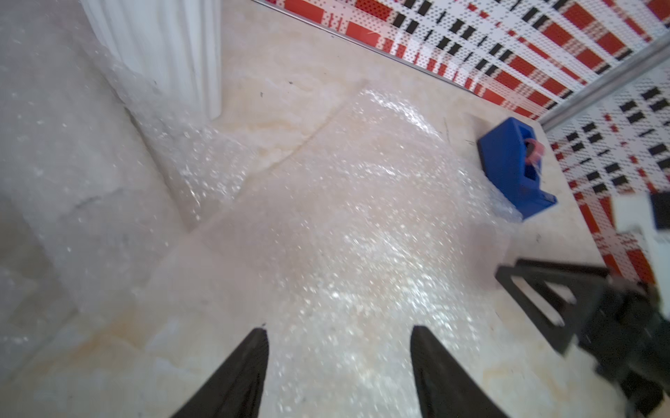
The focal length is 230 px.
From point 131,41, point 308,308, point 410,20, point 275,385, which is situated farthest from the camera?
point 410,20

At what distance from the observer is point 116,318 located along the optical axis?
0.538 feet

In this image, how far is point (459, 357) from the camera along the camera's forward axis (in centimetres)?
26.0

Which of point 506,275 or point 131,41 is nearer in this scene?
point 131,41

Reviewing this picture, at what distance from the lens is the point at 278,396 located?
0.185 m

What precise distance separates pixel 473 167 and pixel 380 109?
190mm

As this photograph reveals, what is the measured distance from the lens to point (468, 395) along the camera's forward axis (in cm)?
6.1

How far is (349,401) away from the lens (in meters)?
0.203

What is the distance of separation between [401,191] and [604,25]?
537 millimetres

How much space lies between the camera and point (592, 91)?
550 mm

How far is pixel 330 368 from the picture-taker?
206 mm

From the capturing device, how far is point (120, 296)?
0.168 metres

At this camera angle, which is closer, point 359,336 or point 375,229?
point 359,336

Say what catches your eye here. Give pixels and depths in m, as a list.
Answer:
- flat translucent bubble wrap sheet (362, 235): 0.267 m

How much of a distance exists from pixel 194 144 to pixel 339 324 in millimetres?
191

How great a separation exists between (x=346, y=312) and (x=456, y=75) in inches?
21.50

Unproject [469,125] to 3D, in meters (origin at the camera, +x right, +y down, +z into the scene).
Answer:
(0.257, -0.148, 0.456)

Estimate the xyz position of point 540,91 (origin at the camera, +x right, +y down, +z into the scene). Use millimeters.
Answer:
(491, -262, 566)
